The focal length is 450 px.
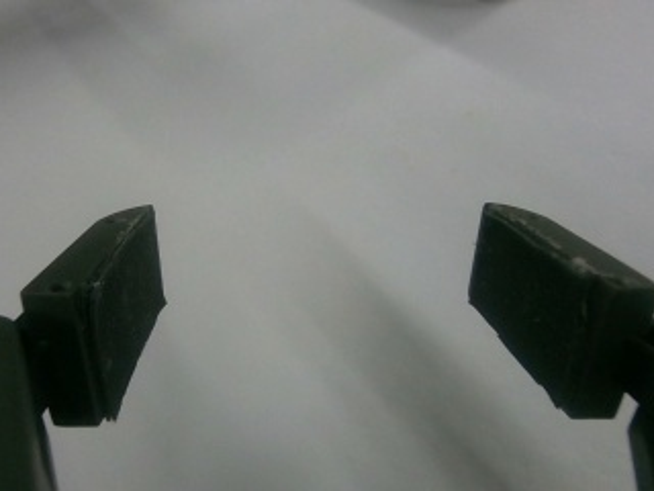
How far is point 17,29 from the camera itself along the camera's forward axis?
0.957 ft

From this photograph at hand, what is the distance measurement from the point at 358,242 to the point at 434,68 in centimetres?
9.3

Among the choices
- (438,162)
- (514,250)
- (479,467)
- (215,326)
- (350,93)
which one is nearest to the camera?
(514,250)

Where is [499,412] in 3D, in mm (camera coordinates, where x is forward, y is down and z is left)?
(127, 46, -47)

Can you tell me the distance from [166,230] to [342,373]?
94 millimetres

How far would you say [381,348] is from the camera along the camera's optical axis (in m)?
0.141

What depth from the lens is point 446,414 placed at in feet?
0.421

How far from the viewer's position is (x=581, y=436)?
12.1 centimetres

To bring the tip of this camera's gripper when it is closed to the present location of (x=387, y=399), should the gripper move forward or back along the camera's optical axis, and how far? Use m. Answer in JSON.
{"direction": "forward", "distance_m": 0.020}

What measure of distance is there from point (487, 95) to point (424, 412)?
0.129 metres

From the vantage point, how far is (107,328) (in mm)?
72

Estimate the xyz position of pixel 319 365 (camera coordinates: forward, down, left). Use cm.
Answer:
(14.1, 3.8, 0.3)

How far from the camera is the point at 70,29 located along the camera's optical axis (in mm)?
279

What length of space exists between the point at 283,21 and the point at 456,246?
16.4cm

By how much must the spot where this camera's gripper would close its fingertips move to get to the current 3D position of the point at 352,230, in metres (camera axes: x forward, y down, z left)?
(0.052, -0.012, -0.011)

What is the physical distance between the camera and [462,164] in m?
0.172

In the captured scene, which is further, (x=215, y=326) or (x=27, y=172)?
(x=27, y=172)

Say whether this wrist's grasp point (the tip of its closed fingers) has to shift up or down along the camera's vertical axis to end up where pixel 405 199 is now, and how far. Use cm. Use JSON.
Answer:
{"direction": "up", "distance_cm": 2.4}

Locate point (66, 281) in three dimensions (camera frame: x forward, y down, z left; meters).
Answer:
(0.068, 0.006, 0.042)

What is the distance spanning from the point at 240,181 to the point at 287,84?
5.9 centimetres

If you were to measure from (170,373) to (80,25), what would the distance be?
0.256 metres

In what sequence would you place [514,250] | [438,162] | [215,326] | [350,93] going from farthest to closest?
1. [350,93]
2. [438,162]
3. [215,326]
4. [514,250]

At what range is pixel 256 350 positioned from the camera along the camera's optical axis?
0.484ft

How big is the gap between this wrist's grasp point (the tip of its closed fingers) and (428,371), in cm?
5.0

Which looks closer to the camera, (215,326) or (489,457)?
(489,457)

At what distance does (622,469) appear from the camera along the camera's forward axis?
0.116m

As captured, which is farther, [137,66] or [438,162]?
[137,66]
